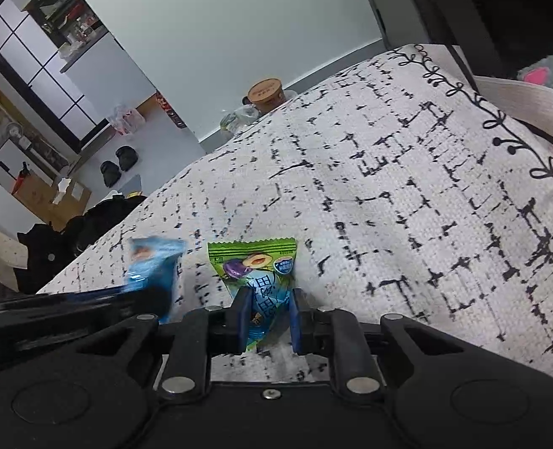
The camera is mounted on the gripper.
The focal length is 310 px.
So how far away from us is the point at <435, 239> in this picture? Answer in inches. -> Estimated at 6.1 inches.
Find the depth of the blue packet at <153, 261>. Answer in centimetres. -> 19.2 centimetres or so.
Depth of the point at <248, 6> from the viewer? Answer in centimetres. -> Depth: 95.3 centimetres.
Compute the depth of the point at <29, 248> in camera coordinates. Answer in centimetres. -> Around 107.2 centimetres.
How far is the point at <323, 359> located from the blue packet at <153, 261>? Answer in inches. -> About 4.8 inches, straight-line.
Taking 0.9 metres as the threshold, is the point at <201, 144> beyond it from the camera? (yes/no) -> yes
